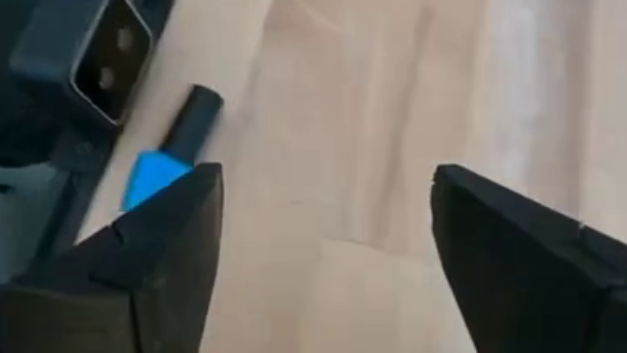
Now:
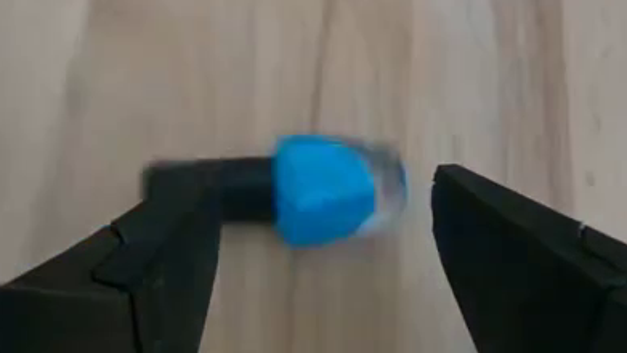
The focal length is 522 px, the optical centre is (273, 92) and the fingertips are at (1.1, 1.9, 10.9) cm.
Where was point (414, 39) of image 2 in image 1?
[478, 63]
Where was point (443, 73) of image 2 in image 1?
[497, 87]
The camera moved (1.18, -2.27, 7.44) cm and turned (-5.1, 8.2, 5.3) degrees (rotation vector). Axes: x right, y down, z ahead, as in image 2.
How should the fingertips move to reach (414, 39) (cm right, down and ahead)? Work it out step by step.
In image 1: (478, 63)
Lens distortion: small
Without the rotation = (478, 63) rotated by (5.1, -8.2, -5.3) degrees = (392, 3)
Disparity in y = 3 - 39 = -36 px
Pixels from centre = 3 - 92 = -89 px
Depth = (focal length * move down - pixels from centre * move ahead) / disparity = (522 * (-2.27) - (-89) * 7.44) / (-36) = (-1184.94 - (-662.16)) / (-36) = -522.78 / (-36) = 14.5 cm
Right of the camera = (x - centre x) * depth / focal length = (414 - 273) * 14.5 / 522 = 3.9 cm
Down from the camera = (y - centre y) * depth / focal length = (39 - 92) * 14.5 / 522 = -1.5 cm
Offset = (right, down, depth) - fingertips = (3.9, -1.5, 14.5) - (1.1, 1.9, 10.9) = (2.8, -3.4, 3.6) cm
Between the fingers? no
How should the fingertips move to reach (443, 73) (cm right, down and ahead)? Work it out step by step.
In image 1: (497, 87)
Lens distortion: small
Without the rotation = (497, 87) rotated by (5.1, -8.2, -5.3) degrees = (411, 25)
Disparity in y = 25 - 73 = -48 px
Pixels from centre = 25 - 92 = -67 px
Depth = (focal length * move down - pixels from centre * move ahead) / disparity = (522 * (-2.27) - (-67) * 7.44) / (-48) = (-1184.94 - (-498.48)) / (-48) = -686.46 / (-48) = 14.3 cm
Right of the camera = (x - centre x) * depth / focal length = (443 - 273) * 14.3 / 522 = 4.7 cm
Down from the camera = (y - centre y) * depth / focal length = (73 - 92) * 14.3 / 522 = -0.5 cm
Offset = (right, down, depth) - fingertips = (4.7, -0.5, 14.3) - (1.1, 1.9, 10.9) = (3.6, -2.4, 3.4) cm
Between the fingers? no
